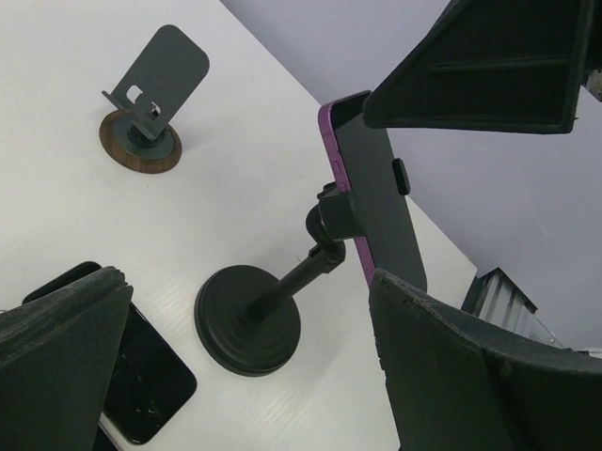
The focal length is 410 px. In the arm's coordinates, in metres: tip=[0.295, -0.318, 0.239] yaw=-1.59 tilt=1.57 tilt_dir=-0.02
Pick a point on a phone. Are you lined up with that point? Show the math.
Phone: at (357, 145)
Spot straight below the gripper: (118, 415)
Offset right in the picture ≈ 0.061 m
Offset up in the picture ≈ 0.101 m
Picture right, in the arm's axes = (cos(yaw), sin(yaw)) = (cos(-1.59), sin(-1.59)) = (-0.019, -1.000)
Picture up, in the arm's axes = (-sin(yaw), cos(yaw)) = (1.000, -0.019)
Move = offset right × picture right + offset up × picture up = 0.061 × (-0.019, -1.000) + 0.101 × (1.000, -0.019) = (0.100, -0.063) m
Goal = tip + move = (0.295, -0.318) + (0.100, -0.063) = (0.395, -0.381) m
Length of the move = √(0.100² + (-0.063)²) = 0.118 m
Lined up (within 0.02 m)? 0.118 ≥ 0.02, so no
